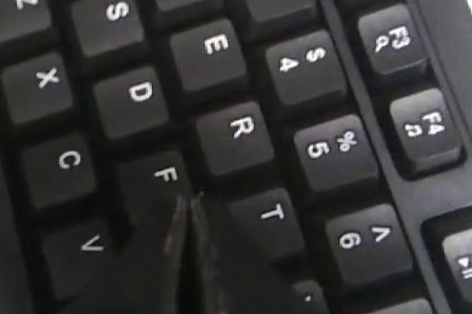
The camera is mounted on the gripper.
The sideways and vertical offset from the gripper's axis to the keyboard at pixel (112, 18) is 0.6 in to the left and 1.8 in up.
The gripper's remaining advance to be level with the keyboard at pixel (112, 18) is 1.2 in.
